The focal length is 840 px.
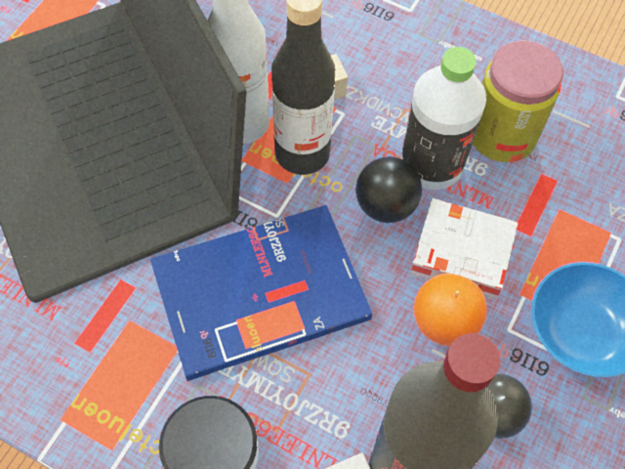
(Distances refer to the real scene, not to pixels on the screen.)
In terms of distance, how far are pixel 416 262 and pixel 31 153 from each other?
41.6 cm

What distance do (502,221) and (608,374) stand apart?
0.177 meters

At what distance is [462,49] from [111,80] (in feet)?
1.298

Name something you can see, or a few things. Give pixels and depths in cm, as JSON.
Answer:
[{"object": "book", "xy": [259, 291], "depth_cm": 80.9}]

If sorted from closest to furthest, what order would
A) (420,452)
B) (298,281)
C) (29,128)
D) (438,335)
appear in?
(420,452)
(438,335)
(298,281)
(29,128)

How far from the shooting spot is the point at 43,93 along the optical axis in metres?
0.917

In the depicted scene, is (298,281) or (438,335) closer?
(438,335)

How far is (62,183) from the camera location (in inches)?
34.08

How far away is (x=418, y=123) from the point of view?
0.804 meters

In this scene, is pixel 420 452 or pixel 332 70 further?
pixel 332 70

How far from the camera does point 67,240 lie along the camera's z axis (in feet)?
2.739

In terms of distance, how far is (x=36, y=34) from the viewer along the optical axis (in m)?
0.956

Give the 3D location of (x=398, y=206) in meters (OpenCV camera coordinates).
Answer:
(0.084, -0.027, 0.817)

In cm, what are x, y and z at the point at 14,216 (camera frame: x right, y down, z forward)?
(-30.1, -1.8, 84.7)

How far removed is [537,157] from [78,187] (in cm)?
48.6

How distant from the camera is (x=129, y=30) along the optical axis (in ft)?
3.153

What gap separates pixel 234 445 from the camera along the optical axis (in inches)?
28.38

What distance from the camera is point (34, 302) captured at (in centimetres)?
81.4
